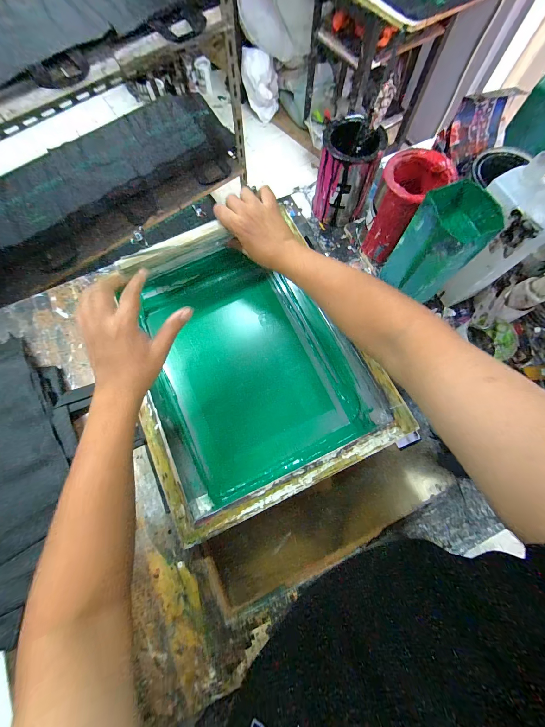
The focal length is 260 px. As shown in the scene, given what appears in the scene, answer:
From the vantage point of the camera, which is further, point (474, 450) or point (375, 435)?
point (375, 435)

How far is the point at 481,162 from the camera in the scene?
41.4cm

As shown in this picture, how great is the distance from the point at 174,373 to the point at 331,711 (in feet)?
1.645

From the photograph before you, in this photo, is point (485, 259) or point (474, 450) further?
point (485, 259)

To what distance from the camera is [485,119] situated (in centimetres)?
41.3

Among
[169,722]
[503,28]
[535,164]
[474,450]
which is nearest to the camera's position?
[474,450]

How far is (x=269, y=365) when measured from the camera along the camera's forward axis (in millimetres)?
498

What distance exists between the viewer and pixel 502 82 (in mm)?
1378

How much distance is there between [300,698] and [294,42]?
254.2 cm

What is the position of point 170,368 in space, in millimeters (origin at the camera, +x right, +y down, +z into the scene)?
(-187, 9, 485)

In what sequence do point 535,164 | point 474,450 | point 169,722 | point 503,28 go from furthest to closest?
1. point 503,28
2. point 169,722
3. point 535,164
4. point 474,450

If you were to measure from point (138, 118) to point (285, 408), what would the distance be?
60.86 inches

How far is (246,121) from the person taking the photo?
1900mm

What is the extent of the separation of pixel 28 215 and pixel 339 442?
4.772ft

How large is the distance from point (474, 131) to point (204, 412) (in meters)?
0.643

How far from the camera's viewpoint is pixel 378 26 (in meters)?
1.004

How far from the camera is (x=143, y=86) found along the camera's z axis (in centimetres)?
194.5

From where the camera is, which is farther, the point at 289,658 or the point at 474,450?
the point at 289,658

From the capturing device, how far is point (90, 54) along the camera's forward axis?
0.703m

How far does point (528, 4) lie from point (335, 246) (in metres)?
1.685

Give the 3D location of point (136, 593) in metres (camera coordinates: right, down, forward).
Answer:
(-0.206, 0.350, 0.401)

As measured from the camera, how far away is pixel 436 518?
42.0cm

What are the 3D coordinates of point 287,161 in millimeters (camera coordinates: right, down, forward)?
(112, -1554, 2028)
